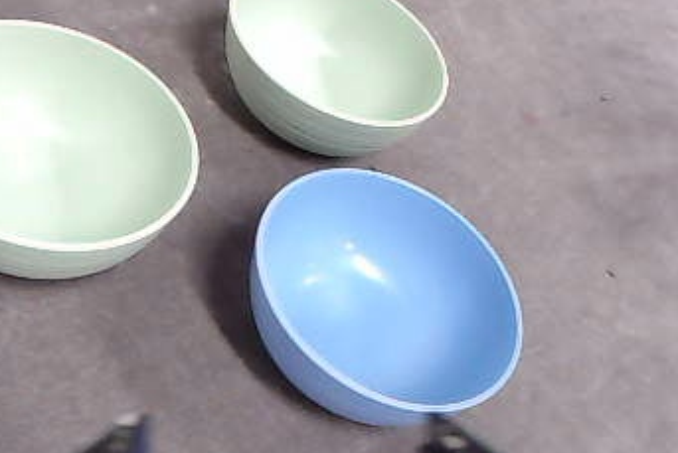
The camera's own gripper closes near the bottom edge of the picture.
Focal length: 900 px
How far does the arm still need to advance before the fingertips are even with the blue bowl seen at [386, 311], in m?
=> 0.318 m.
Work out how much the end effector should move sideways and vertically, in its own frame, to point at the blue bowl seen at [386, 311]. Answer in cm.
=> Right by 5.3 cm, then down by 11.7 cm.
